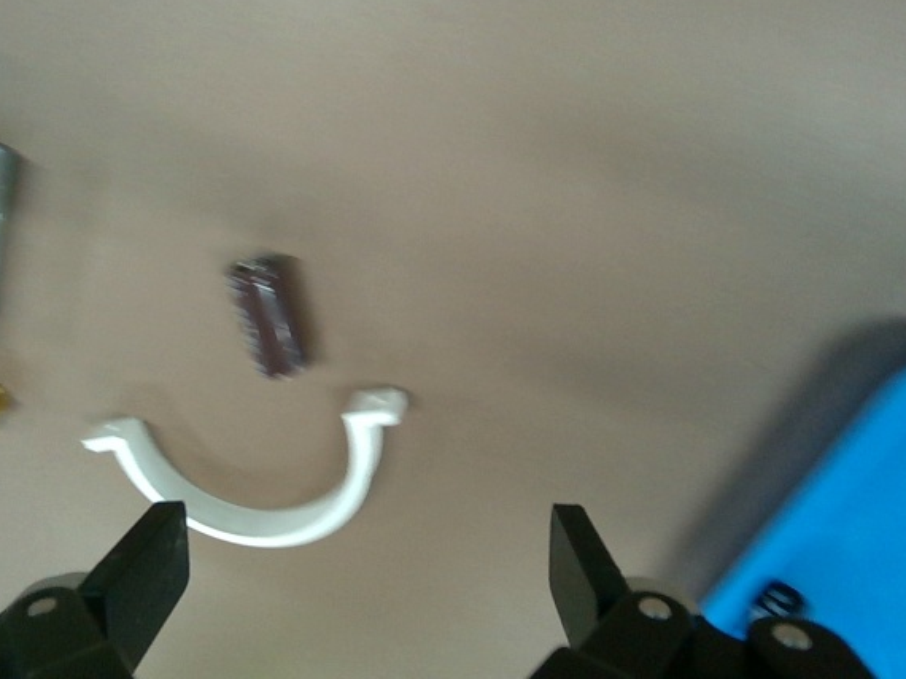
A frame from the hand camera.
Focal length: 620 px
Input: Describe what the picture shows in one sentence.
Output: A slightly blurred view past two black gripper fingers shows a beige surface with a white curved piece, a small dark shiny block and part of a bright blue object at the right.
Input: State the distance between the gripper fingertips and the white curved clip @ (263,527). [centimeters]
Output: 25.4 cm in a straight line.
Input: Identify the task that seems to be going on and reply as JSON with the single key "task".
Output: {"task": "picking up or sorting small objects from a flat surface"}
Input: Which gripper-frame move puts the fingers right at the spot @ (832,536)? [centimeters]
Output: 24.9 cm to the right, 8.4 cm down and 17.4 cm forward.
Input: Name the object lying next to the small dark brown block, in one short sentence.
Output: A white curved piece is next to the small dark brown block.
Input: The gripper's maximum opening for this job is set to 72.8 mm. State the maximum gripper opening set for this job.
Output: The maximum gripper opening is set to 72.8 mm.
